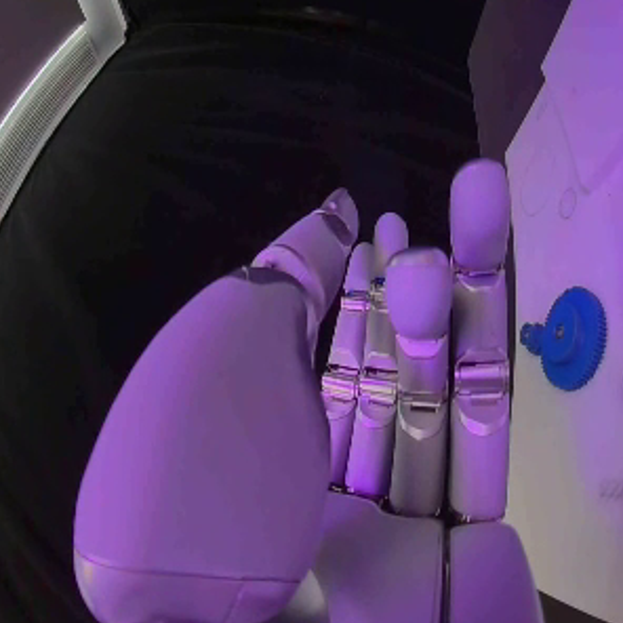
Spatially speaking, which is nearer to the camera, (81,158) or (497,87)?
(497,87)

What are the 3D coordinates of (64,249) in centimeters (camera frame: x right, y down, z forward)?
(-78.1, -16.7, 69.3)

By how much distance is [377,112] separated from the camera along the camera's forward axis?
0.825 metres

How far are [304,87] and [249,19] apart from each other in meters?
0.456

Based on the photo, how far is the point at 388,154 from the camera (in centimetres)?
78.0

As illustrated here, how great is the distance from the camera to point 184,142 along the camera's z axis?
78.8cm

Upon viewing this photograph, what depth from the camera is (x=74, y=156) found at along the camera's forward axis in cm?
79.9

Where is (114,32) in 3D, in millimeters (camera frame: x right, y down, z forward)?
(-908, -1083, 916)

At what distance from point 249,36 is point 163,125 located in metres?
0.470

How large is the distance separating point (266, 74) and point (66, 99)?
3.062 feet

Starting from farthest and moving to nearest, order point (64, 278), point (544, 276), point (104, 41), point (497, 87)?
point (104, 41) → point (64, 278) → point (497, 87) → point (544, 276)

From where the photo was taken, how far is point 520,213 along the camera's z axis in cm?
28.4

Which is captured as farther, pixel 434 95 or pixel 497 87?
pixel 434 95

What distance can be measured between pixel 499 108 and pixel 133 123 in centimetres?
107.8

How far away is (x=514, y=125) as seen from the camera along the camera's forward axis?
1.030 ft

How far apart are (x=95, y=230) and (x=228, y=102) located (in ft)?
1.765

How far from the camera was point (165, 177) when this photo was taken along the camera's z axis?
0.753 meters

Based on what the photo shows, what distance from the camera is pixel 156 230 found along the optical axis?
0.706m

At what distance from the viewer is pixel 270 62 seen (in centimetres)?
88.6

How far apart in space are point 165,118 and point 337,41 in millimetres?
683

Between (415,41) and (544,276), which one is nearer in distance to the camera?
(544,276)

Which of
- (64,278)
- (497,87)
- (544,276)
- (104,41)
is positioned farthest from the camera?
(104,41)

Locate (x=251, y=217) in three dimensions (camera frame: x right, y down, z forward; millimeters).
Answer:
(-153, -195, 716)
